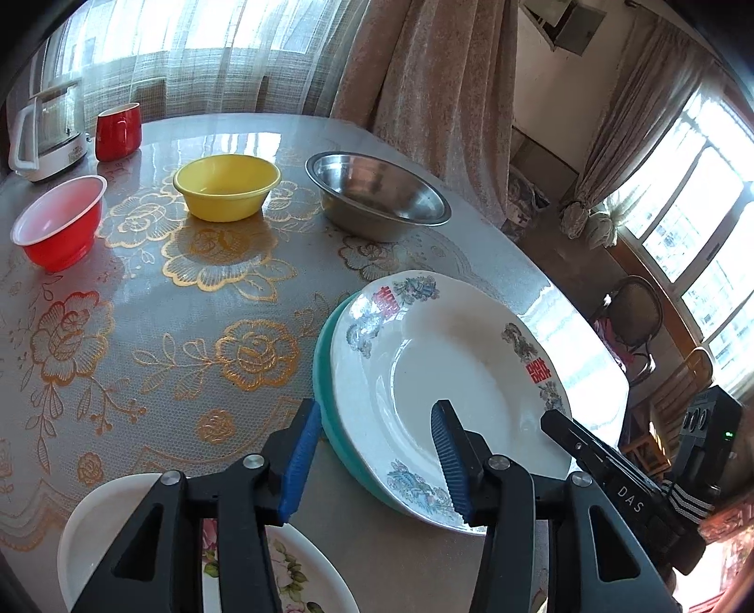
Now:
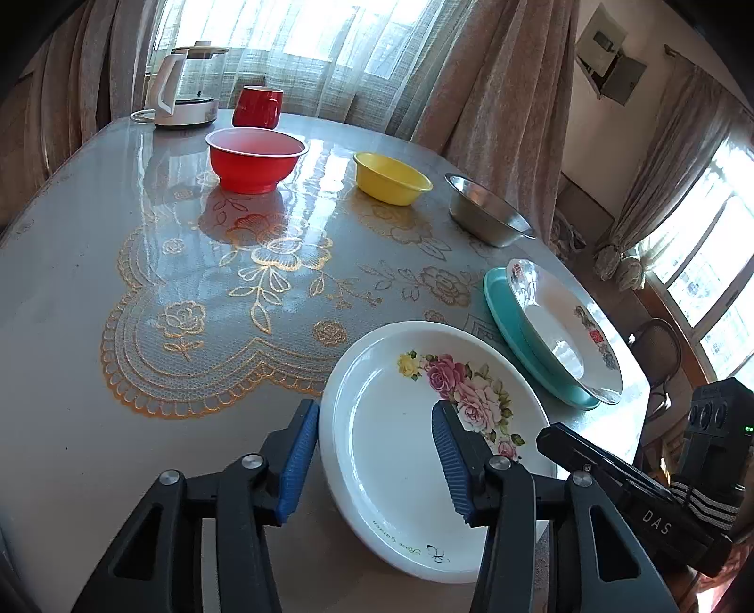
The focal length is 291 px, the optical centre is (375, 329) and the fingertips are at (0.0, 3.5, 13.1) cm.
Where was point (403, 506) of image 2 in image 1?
out of view
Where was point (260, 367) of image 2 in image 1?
[46, 509]
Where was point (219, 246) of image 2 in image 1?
[23, 360]
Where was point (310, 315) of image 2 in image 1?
[75, 446]
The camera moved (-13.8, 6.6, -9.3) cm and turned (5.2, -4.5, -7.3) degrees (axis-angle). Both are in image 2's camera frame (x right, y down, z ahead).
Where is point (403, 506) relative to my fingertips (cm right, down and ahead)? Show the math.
In image 1: out of view, so can't triangulate
Depth by eye ≈ 12.5 cm
Right of the camera ≈ 1.4 cm
Down from the camera ≈ 8.8 cm
From the fingertips = (right, down, depth) - fingertips = (1.4, 8.8, 12.5) - (0.0, 3.5, 13.1) = (1.4, 5.3, -0.6) cm
Would the fingertips close on that exact spot? no
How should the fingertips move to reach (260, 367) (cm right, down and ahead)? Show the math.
In image 1: (46, 509)
Lens distortion: too large to triangulate
Depth by eye ≈ 15.3 cm
Right of the camera ≈ -6.4 cm
Down from the camera ≈ 2.1 cm
From the fingertips = (right, down, depth) - fingertips = (-6.4, 2.1, 15.3) - (0.0, 3.5, 13.1) = (-6.4, -1.4, 2.2) cm
Would the fingertips close on that exact spot? no
